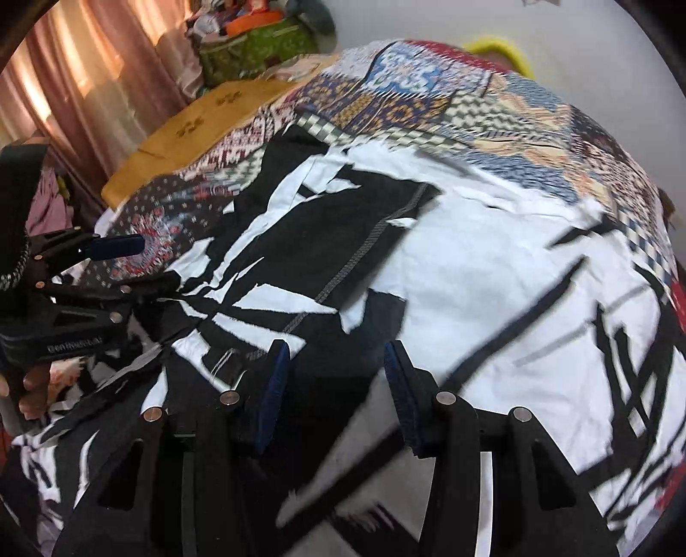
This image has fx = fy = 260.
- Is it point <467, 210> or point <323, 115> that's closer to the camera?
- Point <467, 210>
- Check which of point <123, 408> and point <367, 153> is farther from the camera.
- Point <367, 153>
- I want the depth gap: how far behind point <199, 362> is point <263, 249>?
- 4.6cm
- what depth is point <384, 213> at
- 15.6cm
